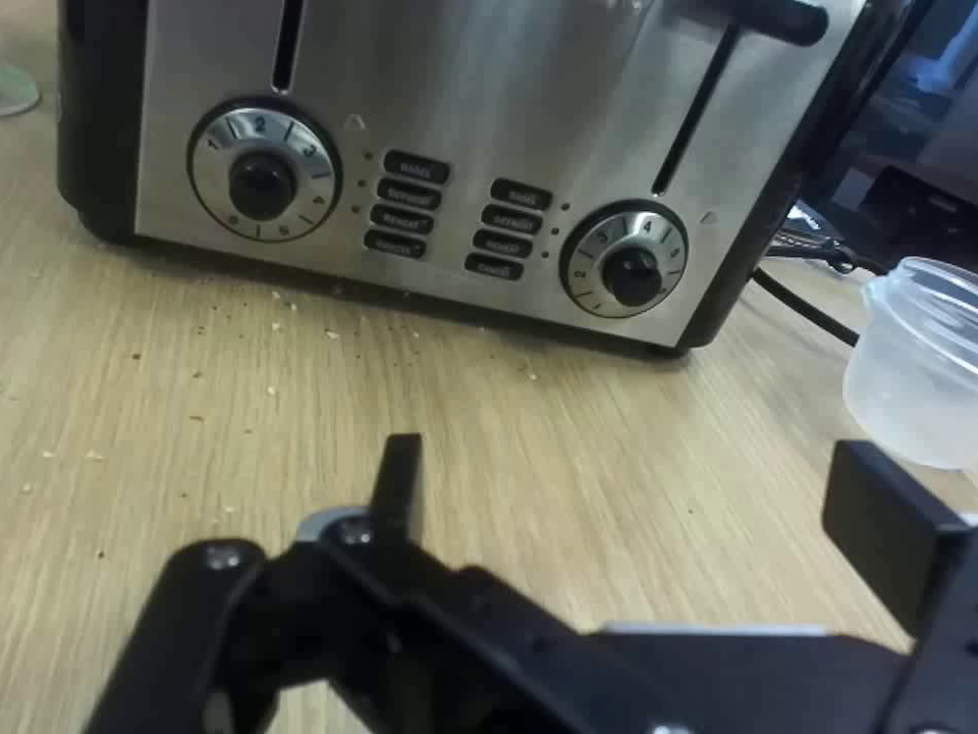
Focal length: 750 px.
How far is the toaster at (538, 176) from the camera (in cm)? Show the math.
Actual size ≈ 27.5 cm
Edge pixels: (59, 176), (803, 176)
Size in the image = 803 - 59 = 744 px
Distance = focal length · actual size / size in the image = 750 · 27.5 / 744 = 27.7 cm
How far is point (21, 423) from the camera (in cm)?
20.6
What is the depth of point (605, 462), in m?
0.274
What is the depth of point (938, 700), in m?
0.073
